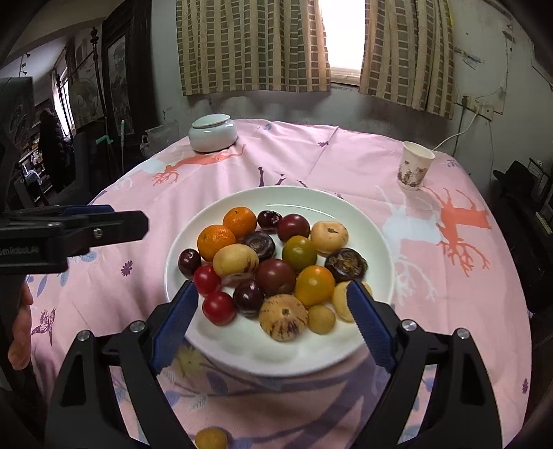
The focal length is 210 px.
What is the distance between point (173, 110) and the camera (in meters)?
1.30

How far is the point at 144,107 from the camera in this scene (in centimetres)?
122.9

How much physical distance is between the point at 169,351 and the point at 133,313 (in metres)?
0.19

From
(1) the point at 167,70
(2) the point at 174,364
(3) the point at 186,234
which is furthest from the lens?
(1) the point at 167,70

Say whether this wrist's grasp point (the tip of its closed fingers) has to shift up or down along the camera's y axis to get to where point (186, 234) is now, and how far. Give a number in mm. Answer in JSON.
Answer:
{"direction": "up", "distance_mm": 26}

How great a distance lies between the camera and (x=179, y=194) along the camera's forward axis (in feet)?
1.25

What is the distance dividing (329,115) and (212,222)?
98.8 cm

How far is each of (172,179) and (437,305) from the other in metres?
0.53

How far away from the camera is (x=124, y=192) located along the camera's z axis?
1.317ft

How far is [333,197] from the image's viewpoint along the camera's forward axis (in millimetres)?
294

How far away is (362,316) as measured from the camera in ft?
0.30

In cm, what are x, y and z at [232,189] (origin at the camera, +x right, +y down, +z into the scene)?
(-7.7, -6.6, 37.9)

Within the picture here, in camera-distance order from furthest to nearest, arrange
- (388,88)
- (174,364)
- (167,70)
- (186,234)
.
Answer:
1. (167,70)
2. (388,88)
3. (186,234)
4. (174,364)

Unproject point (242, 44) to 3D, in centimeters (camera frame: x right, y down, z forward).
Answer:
(-17.0, -97.7, 82.2)

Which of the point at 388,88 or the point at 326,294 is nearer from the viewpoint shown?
the point at 326,294

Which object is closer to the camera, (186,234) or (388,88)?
(186,234)

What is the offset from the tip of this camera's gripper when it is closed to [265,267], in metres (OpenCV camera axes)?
(-0.009, 0.003, 0.073)

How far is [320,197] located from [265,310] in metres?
0.19

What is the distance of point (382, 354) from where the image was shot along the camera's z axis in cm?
6.8

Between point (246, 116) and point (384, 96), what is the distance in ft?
2.63

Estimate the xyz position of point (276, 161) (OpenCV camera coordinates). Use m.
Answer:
(0.005, -0.144, 0.459)

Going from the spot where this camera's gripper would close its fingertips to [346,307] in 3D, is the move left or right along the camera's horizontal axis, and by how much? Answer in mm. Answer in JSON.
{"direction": "right", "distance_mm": 64}

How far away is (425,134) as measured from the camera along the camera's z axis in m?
0.82

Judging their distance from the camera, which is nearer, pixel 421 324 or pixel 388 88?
pixel 421 324

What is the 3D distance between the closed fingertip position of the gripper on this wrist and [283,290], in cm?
7.2

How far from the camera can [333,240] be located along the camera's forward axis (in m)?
0.23

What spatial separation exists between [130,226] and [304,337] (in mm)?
171
